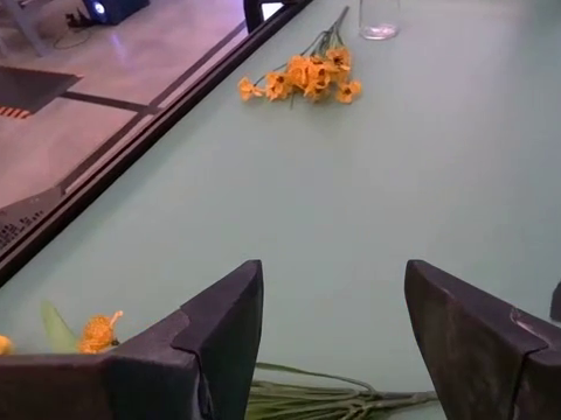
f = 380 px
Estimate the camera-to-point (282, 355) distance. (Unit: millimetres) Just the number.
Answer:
248
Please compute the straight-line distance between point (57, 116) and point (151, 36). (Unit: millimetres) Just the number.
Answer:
987
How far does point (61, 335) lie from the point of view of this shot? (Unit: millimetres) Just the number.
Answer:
260
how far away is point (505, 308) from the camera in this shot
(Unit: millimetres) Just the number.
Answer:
72
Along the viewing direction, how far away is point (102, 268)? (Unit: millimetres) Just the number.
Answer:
321
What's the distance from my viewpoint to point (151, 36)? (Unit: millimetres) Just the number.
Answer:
2807
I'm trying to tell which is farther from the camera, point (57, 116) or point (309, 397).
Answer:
point (57, 116)
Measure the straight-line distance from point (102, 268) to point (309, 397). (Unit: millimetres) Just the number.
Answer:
206
